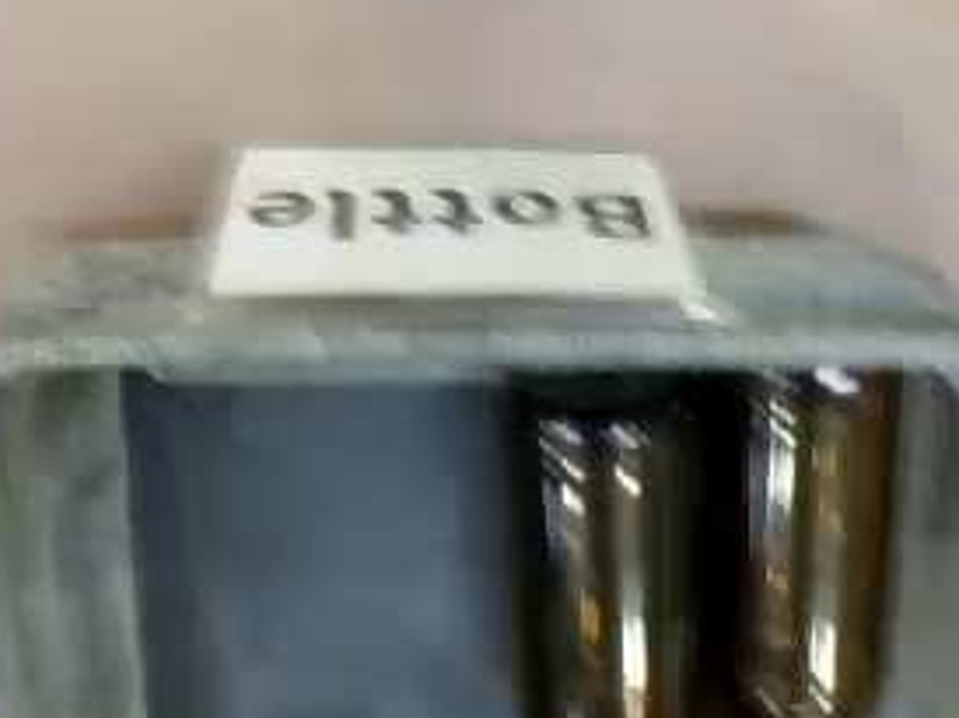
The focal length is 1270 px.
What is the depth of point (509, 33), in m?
0.33
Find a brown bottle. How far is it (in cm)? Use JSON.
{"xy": [600, 439], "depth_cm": 31.1}
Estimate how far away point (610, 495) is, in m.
0.32
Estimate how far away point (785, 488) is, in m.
0.32
